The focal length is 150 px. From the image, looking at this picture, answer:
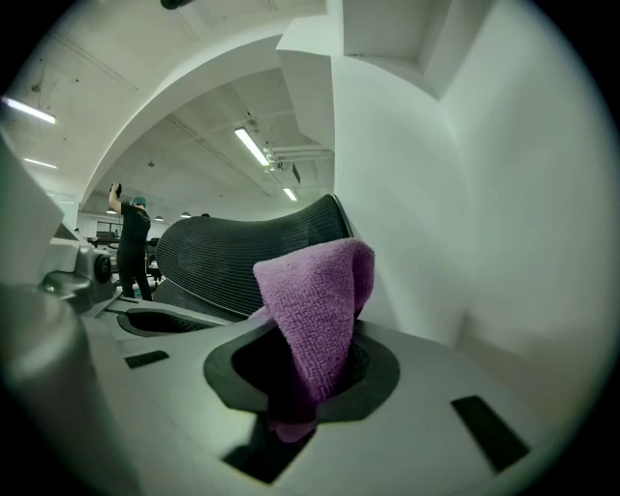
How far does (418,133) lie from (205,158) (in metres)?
4.378

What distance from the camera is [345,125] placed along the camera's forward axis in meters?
0.179

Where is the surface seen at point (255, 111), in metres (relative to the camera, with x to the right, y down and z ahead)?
(-0.867, -2.193, 1.850)

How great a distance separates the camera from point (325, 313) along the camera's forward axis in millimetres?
66

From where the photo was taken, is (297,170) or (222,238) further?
(297,170)

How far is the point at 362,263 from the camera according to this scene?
3.52 inches

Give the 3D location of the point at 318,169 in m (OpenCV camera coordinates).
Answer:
(0.265, -1.868, 3.393)

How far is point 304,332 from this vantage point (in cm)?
6.3

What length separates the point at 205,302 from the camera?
0.192 metres

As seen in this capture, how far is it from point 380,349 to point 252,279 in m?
0.163

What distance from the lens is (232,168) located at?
3534mm

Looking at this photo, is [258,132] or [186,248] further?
[258,132]

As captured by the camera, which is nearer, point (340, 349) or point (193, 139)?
point (340, 349)

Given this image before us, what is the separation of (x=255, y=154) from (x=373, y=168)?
3.090 metres

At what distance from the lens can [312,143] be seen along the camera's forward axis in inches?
103.96

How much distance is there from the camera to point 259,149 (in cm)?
238.2

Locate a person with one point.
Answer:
(130, 247)

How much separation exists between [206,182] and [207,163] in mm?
1049
